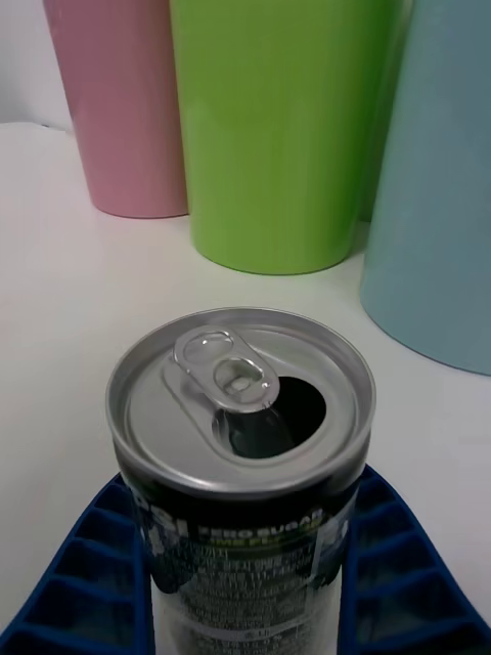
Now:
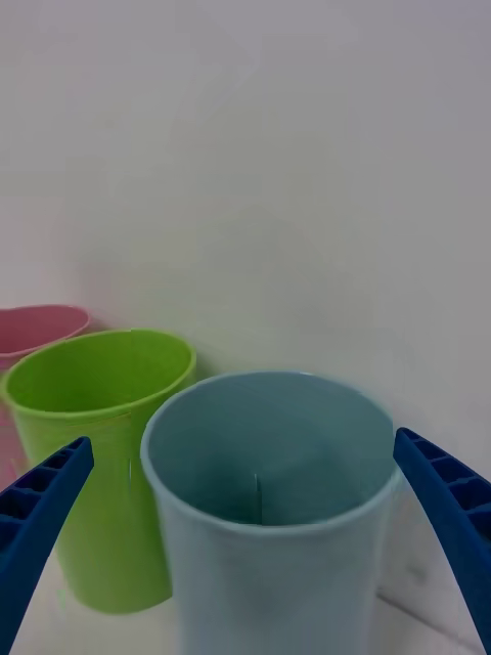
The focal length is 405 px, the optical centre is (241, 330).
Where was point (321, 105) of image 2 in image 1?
out of view
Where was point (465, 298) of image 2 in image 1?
out of view
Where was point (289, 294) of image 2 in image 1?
out of view
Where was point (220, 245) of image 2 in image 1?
out of view
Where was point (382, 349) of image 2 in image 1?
out of view
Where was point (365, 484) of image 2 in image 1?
out of view
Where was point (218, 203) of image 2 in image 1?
out of view
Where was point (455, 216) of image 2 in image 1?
out of view
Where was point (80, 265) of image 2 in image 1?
out of view
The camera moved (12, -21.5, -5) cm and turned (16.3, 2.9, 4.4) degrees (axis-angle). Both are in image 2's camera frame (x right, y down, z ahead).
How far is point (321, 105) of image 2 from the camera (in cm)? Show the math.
Same point in image 1: out of view, so can't triangulate
Depth by eye ≈ 27.2 cm
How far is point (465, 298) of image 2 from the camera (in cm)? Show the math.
Same point in image 1: out of view, so can't triangulate
Depth by eye ≈ 25.7 cm
